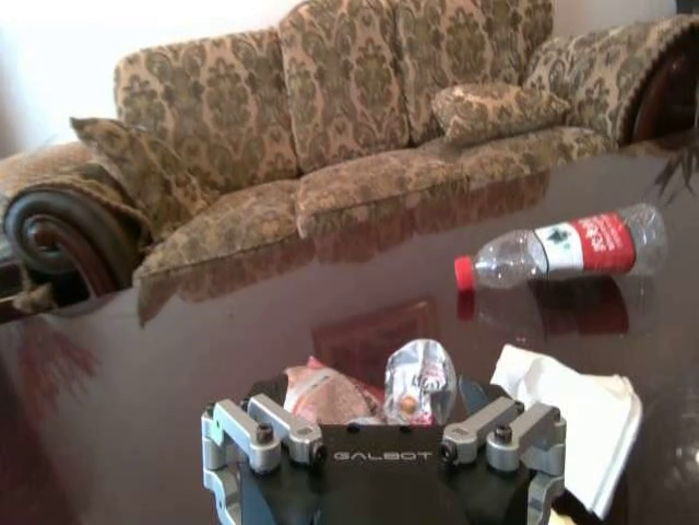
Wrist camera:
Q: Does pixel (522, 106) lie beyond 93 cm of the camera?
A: Yes
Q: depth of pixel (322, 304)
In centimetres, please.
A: 52.8 cm
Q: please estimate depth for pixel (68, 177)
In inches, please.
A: 44.1 in
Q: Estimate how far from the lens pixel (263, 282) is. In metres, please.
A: 0.633 m
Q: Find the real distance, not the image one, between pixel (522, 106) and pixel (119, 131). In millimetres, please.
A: 1438 mm
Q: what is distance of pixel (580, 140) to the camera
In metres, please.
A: 1.214 m
